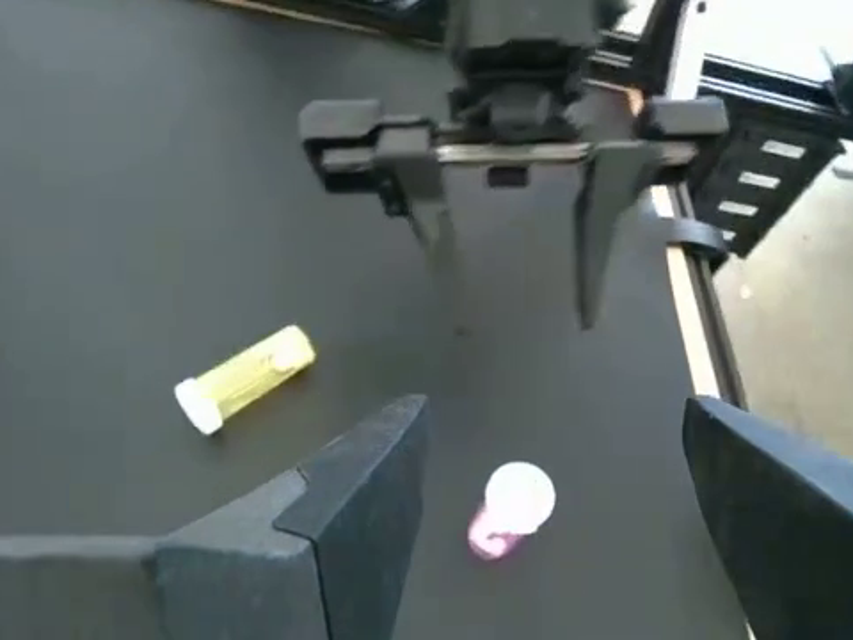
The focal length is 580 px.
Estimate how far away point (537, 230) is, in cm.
40.9
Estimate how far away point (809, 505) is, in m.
0.07
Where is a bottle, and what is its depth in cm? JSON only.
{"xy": [510, 504], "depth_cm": 22.6}
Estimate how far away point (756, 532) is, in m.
0.08
